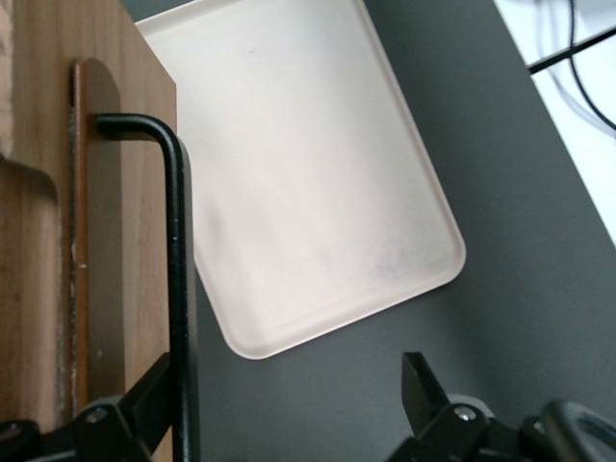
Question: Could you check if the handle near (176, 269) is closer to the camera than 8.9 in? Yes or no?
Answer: yes

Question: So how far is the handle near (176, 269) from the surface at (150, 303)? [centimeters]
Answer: 6.3 cm

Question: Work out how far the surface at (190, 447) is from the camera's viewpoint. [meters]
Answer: 0.125 m

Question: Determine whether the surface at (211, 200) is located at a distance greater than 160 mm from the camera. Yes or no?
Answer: yes

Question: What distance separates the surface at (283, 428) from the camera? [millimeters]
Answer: 385 mm

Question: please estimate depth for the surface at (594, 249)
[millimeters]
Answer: 397 mm

